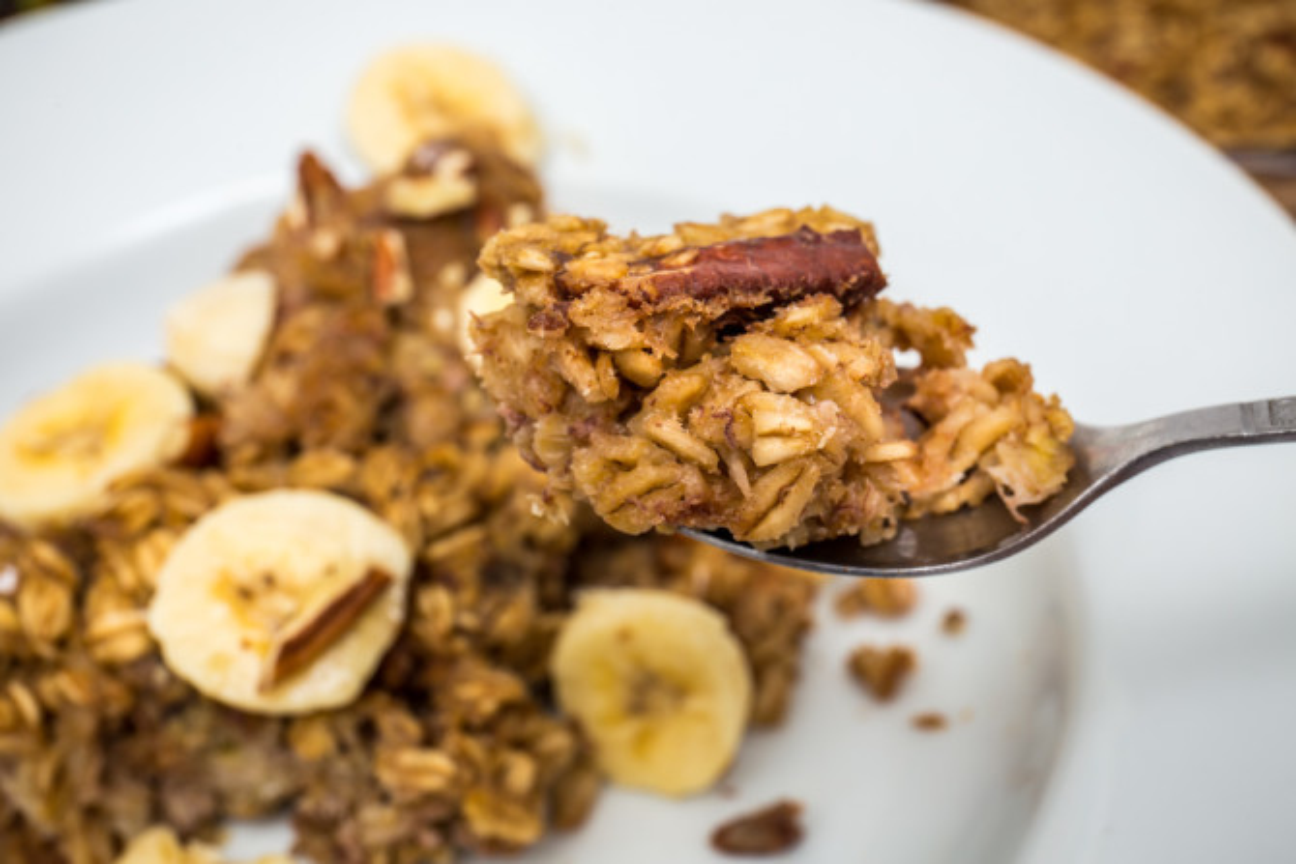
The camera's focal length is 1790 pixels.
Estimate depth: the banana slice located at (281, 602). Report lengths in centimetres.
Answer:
20.0
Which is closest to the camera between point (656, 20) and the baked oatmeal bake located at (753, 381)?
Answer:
baked oatmeal bake located at (753, 381)
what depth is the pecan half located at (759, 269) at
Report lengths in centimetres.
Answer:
16.3
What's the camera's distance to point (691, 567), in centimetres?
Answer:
23.4
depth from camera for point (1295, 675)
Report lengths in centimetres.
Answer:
18.0
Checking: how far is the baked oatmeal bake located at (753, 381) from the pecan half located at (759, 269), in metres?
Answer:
0.011
